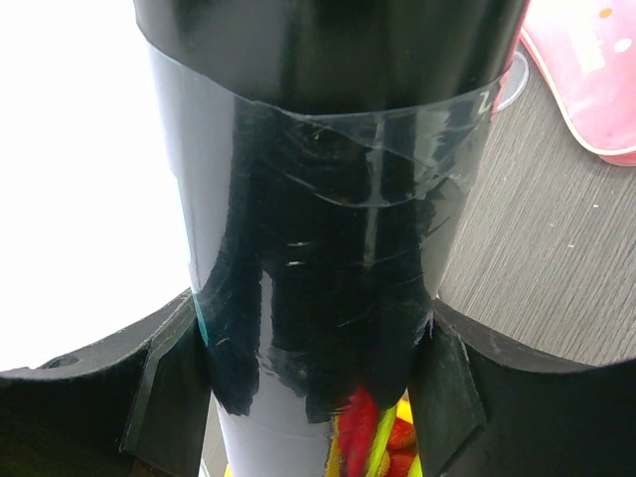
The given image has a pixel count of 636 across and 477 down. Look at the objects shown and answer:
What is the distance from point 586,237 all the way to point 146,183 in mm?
594

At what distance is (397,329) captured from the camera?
89 millimetres

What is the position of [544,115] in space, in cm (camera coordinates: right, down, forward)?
(19.7, -11.0, 33.9)

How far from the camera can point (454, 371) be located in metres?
0.085

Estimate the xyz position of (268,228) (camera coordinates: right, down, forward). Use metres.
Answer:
(-0.009, -0.002, 0.069)

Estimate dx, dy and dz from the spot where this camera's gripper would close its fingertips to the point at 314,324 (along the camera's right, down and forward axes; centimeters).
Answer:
(0.2, -0.1, -6.9)

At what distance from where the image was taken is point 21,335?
610 mm

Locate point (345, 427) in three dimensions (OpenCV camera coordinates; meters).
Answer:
(0.007, 0.051, 0.105)

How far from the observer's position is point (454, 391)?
0.085 metres

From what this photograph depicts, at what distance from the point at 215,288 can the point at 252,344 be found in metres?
0.015

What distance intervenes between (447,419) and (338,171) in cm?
6.6

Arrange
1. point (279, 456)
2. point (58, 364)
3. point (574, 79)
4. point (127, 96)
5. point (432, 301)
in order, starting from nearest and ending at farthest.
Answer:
point (58, 364)
point (432, 301)
point (279, 456)
point (574, 79)
point (127, 96)

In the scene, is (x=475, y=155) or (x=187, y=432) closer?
(x=475, y=155)

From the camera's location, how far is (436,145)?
64mm

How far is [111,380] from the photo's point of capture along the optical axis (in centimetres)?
6.5

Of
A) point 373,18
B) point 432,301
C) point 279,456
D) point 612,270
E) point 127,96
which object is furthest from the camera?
point 127,96

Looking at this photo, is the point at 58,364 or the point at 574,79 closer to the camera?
the point at 58,364

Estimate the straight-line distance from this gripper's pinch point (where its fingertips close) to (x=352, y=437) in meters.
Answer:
0.056

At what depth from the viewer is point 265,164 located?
62 millimetres

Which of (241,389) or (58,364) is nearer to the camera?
(58,364)

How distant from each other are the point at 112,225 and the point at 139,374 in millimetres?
626

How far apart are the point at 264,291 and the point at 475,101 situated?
0.051m

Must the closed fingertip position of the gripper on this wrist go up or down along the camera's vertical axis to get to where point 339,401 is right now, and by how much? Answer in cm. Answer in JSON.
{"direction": "down", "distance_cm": 2.2}

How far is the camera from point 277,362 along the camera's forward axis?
0.089 meters

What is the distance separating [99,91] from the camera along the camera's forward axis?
551 mm

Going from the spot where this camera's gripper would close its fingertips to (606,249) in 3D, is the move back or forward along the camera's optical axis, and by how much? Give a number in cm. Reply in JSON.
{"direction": "forward", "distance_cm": 12.9}

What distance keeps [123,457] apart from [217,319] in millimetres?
32
